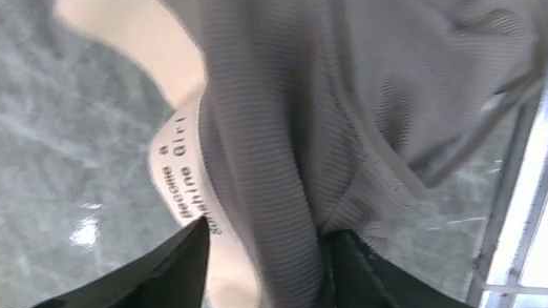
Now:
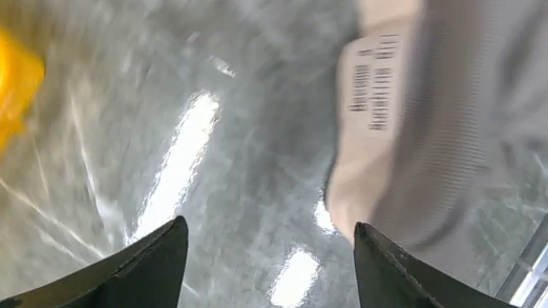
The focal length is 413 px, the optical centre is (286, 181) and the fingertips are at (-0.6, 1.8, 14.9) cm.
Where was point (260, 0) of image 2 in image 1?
[30, 113]
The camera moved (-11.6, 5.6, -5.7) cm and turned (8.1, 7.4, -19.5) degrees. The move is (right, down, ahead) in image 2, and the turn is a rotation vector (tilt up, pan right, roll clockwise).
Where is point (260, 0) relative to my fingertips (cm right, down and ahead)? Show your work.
Match in image 1: (30, 113)
Lens distortion: small
Without the rotation = (30, 113) rotated by (-8.1, -7.4, 19.5) degrees = (-9, 72)
Parallax in x = -9 − 260 = -269 px
Pixels from centre = -9 − 286 = -295 px
Depth = (focal length × move right − pixels from centre × move ahead) / parallax = (413 × (-11.6) − (-295) × (-5.7)) / (-269) = (-4790.8 − 1681.5) / (-269) = -6472.3 / (-269) = 24.1 cm
Right of the camera = (x − centre x) × depth / focal length = (260 − 286) × 24.1 / 413 = -1.5 cm
Down from the camera = (y − centre y) × depth / focal length = (0 − 181) × 24.1 / 413 = -10.6 cm
From the fingertips = (right, down, depth) − fingertips = (-1.5, -10.6, 24.1) − (-0.6, 1.8, 14.9) = (-0.9, -12.4, 9.2) cm
Between the fingers? no
